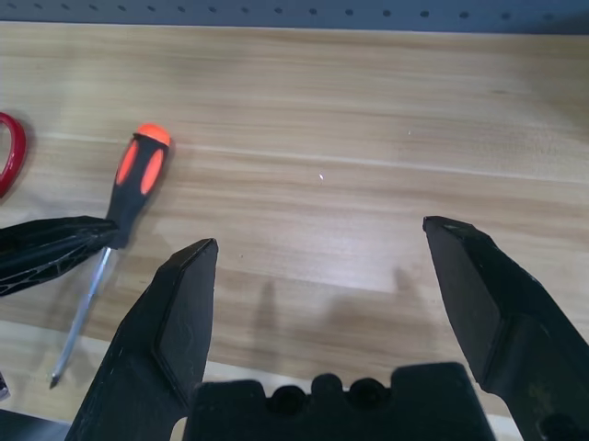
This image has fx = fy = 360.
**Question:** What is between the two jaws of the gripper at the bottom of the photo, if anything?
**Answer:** Nothing, just bare table

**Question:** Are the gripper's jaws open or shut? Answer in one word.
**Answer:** Open

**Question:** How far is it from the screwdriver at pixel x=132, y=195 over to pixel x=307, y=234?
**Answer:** 4.6 inches.

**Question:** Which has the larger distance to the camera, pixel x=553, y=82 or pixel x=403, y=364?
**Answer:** Pixel x=553, y=82.

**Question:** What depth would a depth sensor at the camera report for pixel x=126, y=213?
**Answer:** 9.2 inches.

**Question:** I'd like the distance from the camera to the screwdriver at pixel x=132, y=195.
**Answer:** 9.2 inches.

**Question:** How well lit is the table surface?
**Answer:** Brightly lit, with soft reflections

